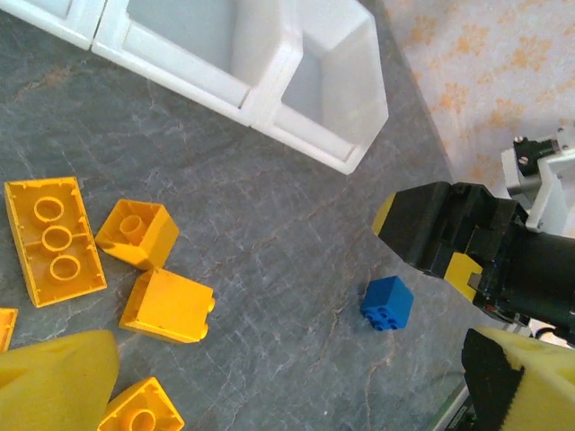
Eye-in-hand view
lateral move to align with the yellow lego at 60,264 - Left: 11.6 cm.
forward gap from fingertips along the tool axis to the yellow lego at 60,264 - 7.9 cm.
